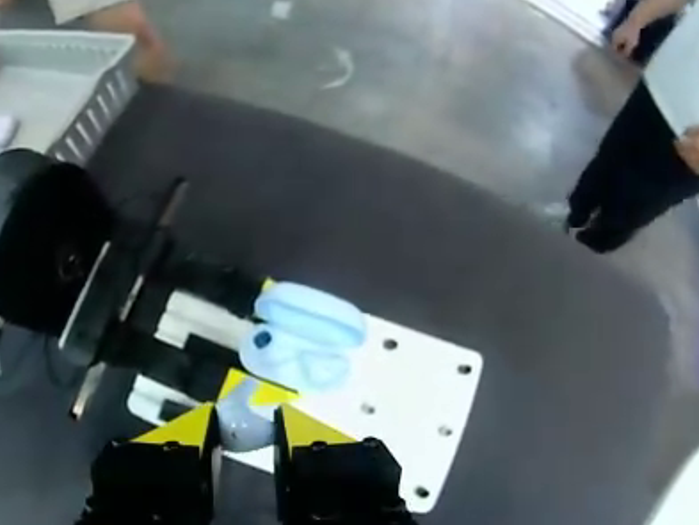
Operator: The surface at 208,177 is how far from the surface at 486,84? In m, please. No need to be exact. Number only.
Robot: 1.54
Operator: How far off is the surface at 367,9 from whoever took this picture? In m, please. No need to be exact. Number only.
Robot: 1.54
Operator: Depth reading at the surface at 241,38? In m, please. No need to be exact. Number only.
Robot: 1.36
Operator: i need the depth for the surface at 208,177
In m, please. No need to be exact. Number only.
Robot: 0.35
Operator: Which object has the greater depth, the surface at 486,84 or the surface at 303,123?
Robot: surface at 486,84
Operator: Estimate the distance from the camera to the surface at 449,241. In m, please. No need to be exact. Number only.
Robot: 0.38
